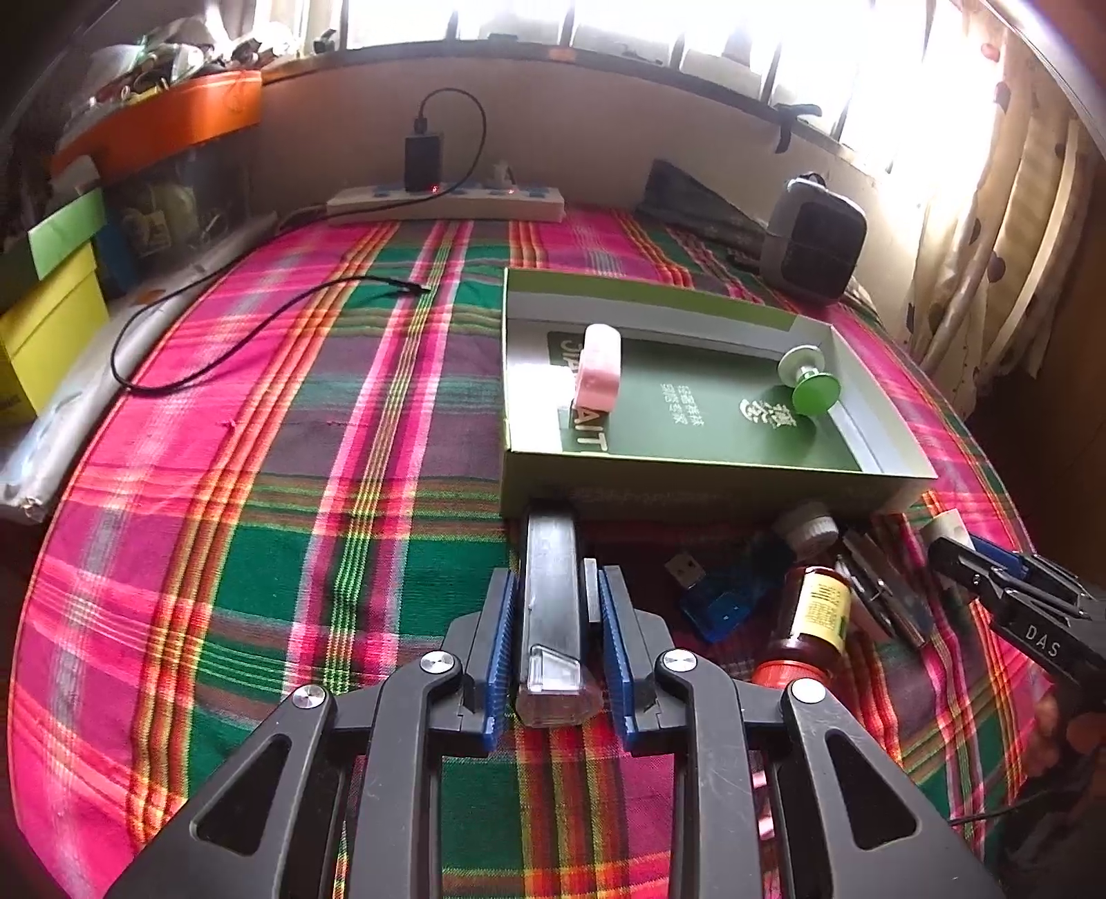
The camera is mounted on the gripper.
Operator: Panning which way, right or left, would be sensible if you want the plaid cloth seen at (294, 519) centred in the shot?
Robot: left
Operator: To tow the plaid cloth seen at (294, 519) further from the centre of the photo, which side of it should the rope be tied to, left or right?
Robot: left
